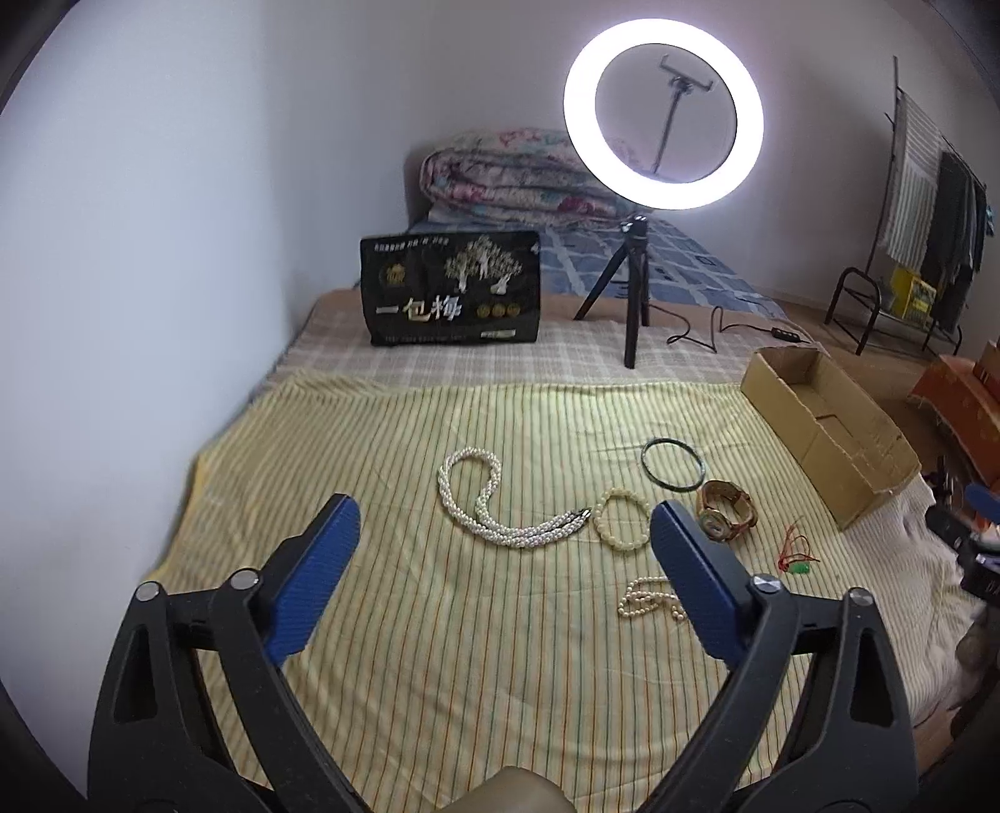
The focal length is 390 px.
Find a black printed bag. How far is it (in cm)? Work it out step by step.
Position in the image: (450, 296)
Endpoints: (360, 289), (540, 284)
Size in the image = sqrt((540 - 360)^2 + (289 - 284)^2) = 180 px
Actual size: about 23.5 cm
Depth = focal length * actual size / size in the image = 390 * 23.5 / 180 = 50.9 cm
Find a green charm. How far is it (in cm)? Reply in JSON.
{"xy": [799, 569], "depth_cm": 24.5}
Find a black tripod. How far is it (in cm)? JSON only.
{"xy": [635, 275], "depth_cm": 47.6}
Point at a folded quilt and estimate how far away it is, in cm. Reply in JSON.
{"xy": [519, 181], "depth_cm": 105.5}
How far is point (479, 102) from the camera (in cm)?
122.0
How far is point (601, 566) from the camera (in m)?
0.269
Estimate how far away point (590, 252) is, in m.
0.947
